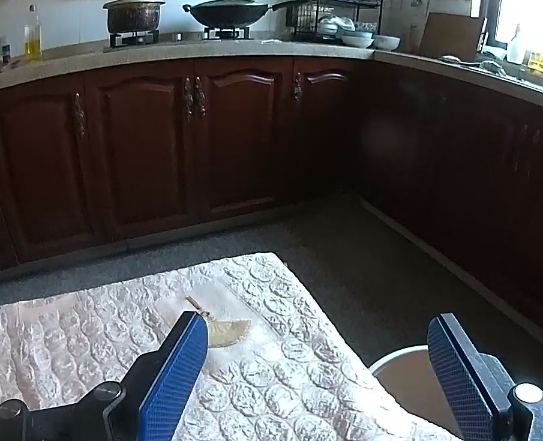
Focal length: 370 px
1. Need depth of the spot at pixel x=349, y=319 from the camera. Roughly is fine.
~119 cm
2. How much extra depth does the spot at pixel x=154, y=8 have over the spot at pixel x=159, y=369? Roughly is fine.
~116 cm
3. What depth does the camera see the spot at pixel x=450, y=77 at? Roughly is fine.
~117 cm
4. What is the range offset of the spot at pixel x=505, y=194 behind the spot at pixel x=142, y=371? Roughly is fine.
~99 cm
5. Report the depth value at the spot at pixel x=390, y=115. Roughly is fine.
~151 cm
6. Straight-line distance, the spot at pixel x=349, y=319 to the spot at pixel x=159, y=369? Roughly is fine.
~118 cm
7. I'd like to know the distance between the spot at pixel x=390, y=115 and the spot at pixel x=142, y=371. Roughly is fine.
~161 cm
